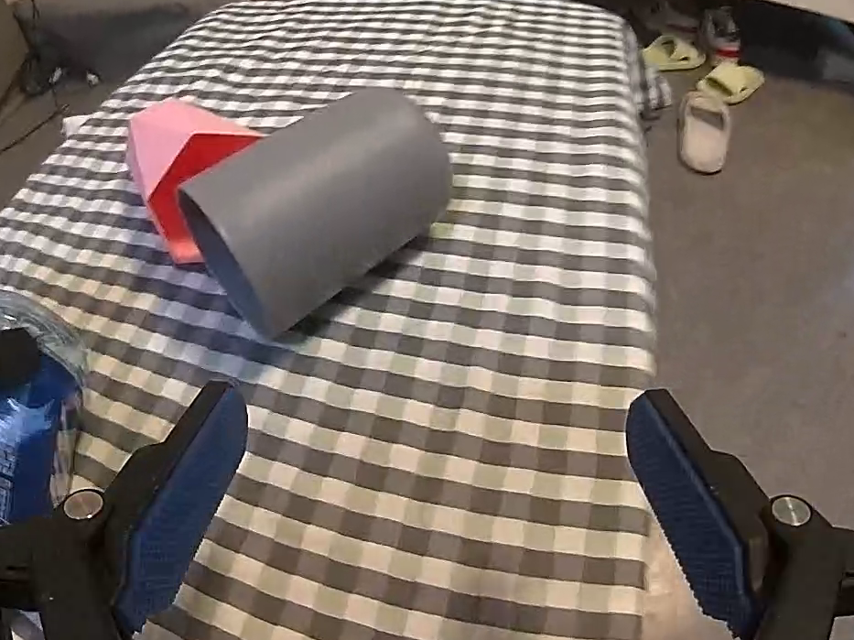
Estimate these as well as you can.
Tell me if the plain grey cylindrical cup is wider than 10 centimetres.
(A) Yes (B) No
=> (B)
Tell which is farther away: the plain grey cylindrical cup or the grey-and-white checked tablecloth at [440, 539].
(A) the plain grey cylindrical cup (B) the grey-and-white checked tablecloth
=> (A)
